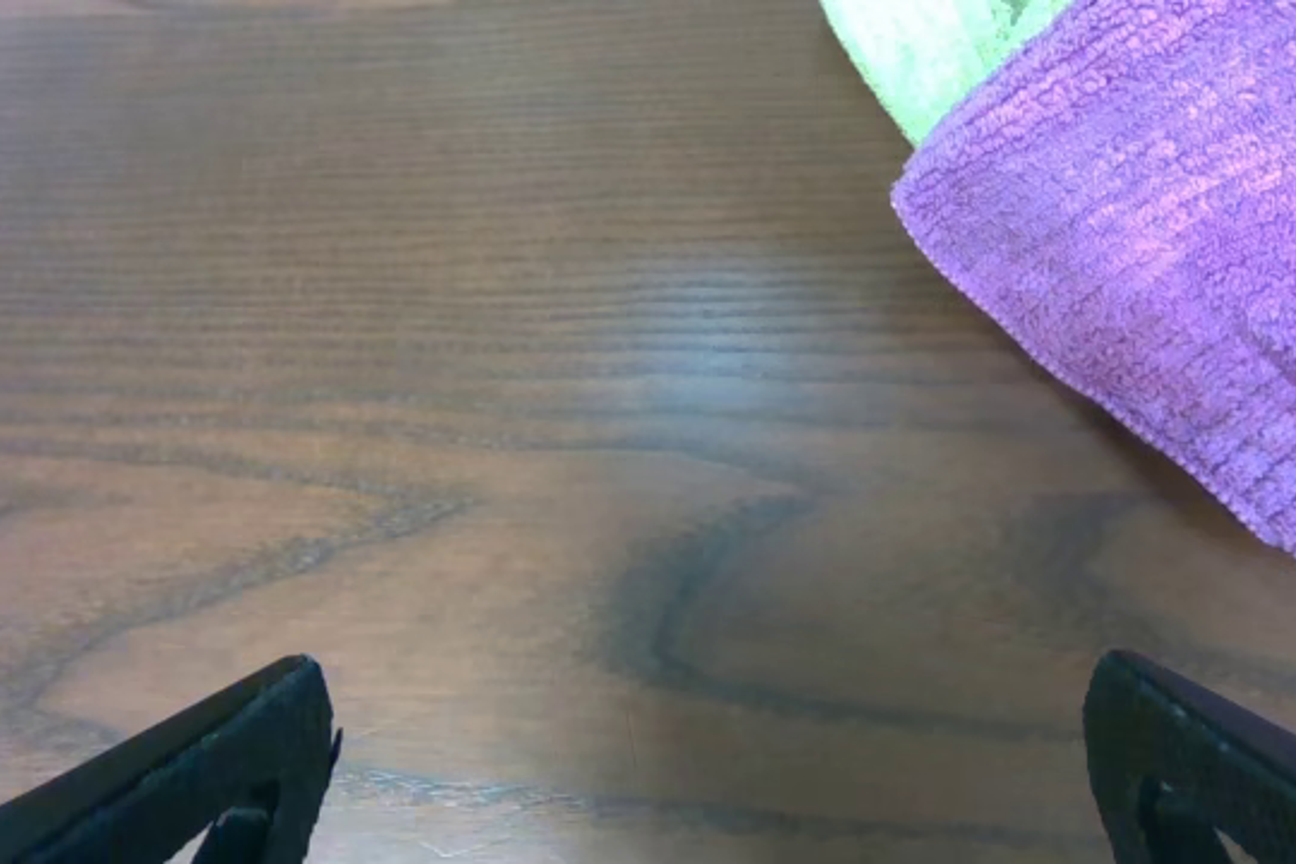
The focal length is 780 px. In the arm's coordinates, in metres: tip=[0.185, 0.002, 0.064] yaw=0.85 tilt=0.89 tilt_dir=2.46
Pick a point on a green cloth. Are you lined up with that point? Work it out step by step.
Green cloth: at (930, 46)
Going straight down, the gripper lands at: (709, 754)
Error right in the picture ≈ 0.060 m
Error up in the picture ≈ 0.177 m
Picture right, in the arm's axes = (cos(yaw), sin(yaw)) = (cos(0.85), sin(0.85)) = (0.660, 0.751)
Picture up, in the arm's axes = (-sin(yaw), cos(yaw)) = (-0.751, 0.660)
Move = error right * picture right + error up * picture up = 0.060 * (0.660, 0.751) + 0.177 * (-0.751, 0.660) = (-0.093, 0.162) m
Target = tip + move = (0.185, 0.002) + (-0.093, 0.162) = (0.092, 0.164) m
Length of the move = sqrt((-0.093)^2 + 0.162^2) = 0.187 m
Lined up (within 0.02 m)? 0.187 >= 0.02, so no
